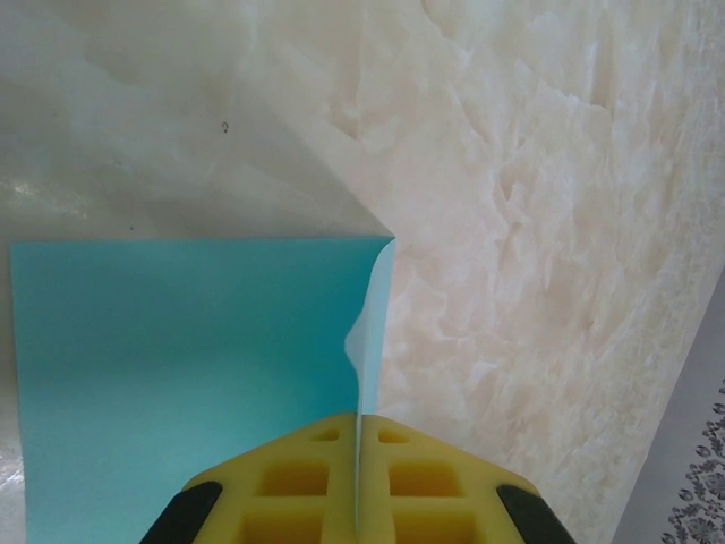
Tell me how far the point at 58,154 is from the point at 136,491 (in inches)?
3.01

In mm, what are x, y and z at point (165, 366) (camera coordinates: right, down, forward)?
(-43, 21, 101)

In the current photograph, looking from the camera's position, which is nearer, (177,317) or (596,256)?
(177,317)

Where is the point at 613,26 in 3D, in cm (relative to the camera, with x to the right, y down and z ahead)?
(11.9, -11.5, 20.2)

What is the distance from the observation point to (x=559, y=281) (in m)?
0.235

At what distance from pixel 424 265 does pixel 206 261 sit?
7.9cm

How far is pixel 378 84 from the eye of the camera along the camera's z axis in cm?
12.2

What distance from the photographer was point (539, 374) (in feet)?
0.819

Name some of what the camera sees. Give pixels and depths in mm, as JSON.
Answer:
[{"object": "flat sheet", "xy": [181, 374], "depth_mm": 104}]

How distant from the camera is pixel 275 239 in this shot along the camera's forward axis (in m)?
0.113

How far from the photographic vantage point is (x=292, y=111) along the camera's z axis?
10.7 cm

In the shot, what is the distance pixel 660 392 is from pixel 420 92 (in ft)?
1.733

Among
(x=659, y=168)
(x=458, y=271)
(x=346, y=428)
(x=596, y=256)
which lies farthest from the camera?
(x=659, y=168)

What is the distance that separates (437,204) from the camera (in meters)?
0.152

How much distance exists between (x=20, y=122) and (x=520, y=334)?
0.209 meters

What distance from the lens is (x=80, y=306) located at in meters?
0.086

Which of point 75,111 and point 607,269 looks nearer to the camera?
point 75,111

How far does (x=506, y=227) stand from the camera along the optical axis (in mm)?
185
